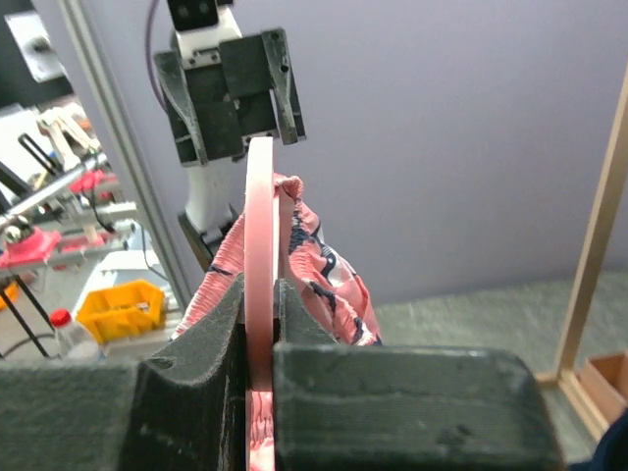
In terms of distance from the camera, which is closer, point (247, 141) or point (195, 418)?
point (195, 418)

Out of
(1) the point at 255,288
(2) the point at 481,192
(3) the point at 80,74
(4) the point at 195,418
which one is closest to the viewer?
(4) the point at 195,418

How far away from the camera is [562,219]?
908mm

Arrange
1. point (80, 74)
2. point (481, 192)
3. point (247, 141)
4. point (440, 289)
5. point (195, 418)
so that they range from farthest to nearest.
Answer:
point (440, 289) → point (481, 192) → point (80, 74) → point (247, 141) → point (195, 418)

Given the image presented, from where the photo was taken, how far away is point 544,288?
0.944m

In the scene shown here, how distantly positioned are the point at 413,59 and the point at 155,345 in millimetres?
780

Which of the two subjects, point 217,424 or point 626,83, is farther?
point 626,83

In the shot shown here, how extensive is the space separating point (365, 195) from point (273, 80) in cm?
50.0

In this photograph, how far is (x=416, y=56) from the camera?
71.4cm

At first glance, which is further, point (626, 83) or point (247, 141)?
point (626, 83)

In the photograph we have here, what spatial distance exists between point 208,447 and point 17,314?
2.253 meters

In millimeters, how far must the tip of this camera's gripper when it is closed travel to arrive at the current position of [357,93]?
650

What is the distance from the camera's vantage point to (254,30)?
669 mm

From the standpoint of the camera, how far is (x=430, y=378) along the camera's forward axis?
0.033 meters

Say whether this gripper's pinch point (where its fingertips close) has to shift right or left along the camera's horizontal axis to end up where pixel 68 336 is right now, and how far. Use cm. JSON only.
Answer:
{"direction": "left", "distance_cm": 42.0}

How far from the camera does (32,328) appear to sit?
78.69 inches

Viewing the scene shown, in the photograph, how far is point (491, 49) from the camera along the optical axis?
2.362 feet

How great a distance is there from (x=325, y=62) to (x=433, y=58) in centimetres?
18.0

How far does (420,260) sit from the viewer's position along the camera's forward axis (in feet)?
3.039

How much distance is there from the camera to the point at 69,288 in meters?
2.410

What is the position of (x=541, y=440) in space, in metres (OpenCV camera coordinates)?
(0.016, 0.015, 0.031)

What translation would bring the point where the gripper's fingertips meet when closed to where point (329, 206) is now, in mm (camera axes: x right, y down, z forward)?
(44, -75, 697)

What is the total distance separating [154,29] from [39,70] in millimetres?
320

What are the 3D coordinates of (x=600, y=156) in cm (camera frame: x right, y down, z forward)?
(54.6, -15.1, 84.5)

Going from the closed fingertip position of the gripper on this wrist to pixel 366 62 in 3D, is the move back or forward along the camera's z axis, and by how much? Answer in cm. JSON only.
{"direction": "forward", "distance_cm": 56.2}

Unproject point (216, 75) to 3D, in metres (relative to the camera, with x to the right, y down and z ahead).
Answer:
(-0.090, -0.147, 0.382)

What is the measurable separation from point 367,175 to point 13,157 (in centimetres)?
309.8
